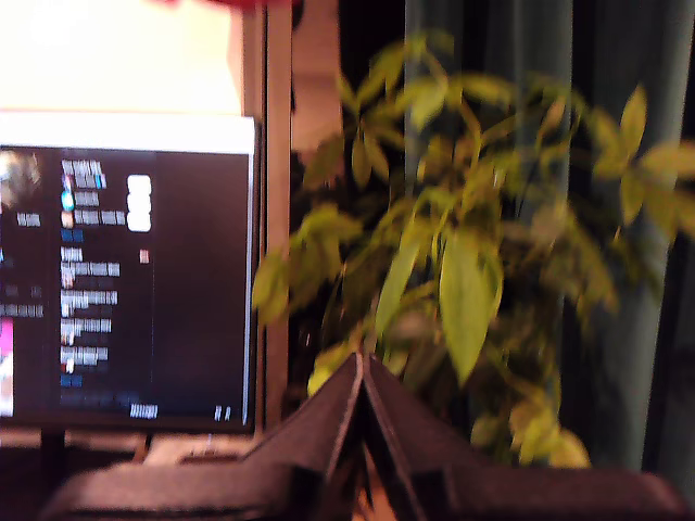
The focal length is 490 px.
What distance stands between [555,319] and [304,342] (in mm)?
283

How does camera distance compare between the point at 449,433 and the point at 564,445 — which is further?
the point at 564,445

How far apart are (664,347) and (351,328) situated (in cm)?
36.8

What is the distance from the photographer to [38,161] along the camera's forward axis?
49.5 centimetres

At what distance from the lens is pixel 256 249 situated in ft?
1.648

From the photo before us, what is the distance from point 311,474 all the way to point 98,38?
69.1 cm

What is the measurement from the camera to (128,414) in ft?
1.669

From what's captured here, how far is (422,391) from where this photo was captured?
0.470 metres

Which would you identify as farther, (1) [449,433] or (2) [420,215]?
(2) [420,215]

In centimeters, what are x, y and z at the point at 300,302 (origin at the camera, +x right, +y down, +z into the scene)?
(-6.0, 4.7, 55.2)

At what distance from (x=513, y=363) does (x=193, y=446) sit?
1.363 ft

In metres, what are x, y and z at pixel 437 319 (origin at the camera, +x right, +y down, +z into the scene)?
(0.077, 0.055, 0.457)

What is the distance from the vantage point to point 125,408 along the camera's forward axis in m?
0.508

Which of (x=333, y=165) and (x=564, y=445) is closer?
(x=564, y=445)

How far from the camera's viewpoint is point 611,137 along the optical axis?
0.472m

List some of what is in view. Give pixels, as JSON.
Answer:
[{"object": "leafy green houseplant", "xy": [456, 261]}]

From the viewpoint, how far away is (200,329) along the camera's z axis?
19.72 inches

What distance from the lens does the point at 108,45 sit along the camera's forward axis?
24.03 inches
